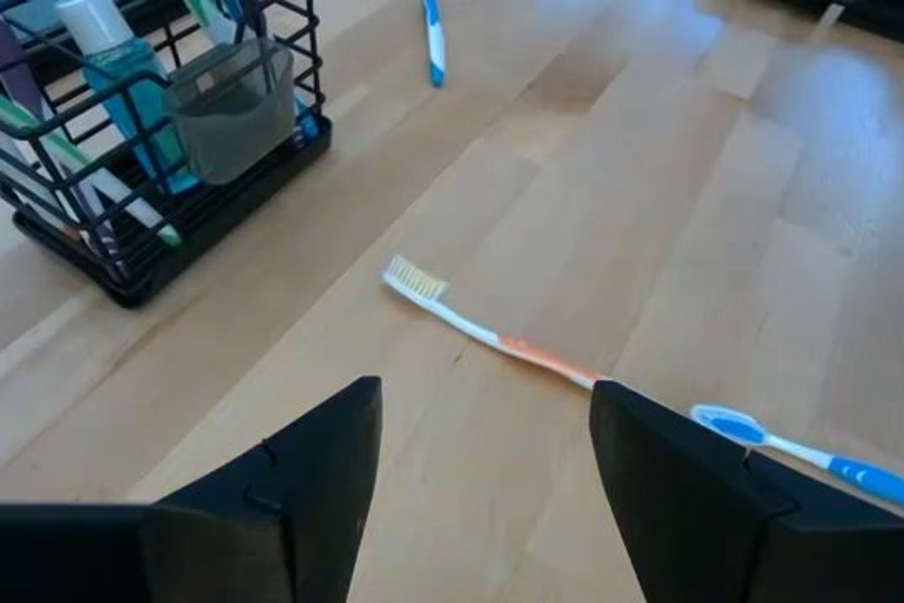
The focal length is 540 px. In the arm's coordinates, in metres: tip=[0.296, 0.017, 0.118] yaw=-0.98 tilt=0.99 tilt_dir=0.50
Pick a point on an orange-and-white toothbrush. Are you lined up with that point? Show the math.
Orange-and-white toothbrush: pixel (409, 282)
Spot straight below the gripper: (415, 549)
Gap right in the image ≈ -0.006 m
Gap up in the image ≈ 0.127 m
Image right, in the arm's axes = (cos(yaw), sin(yaw)) = (cos(-0.98), sin(-0.98)) = (0.557, -0.830)
Image up, in the arm's axes = (-sin(yaw), cos(yaw)) = (0.830, 0.557)
Move = gap right × image right + gap up × image up = -0.006 × (0.557, -0.830) + 0.127 × (0.830, 0.557) = (0.102, 0.076) m
Goal = tip + move = (0.296, 0.017) + (0.102, 0.076) = (0.398, 0.093) m
Distance to move = √(0.102² + 0.076²) = 0.127 m
Lined up (within 0.02 m)? 0.127 ≥ 0.02, so no
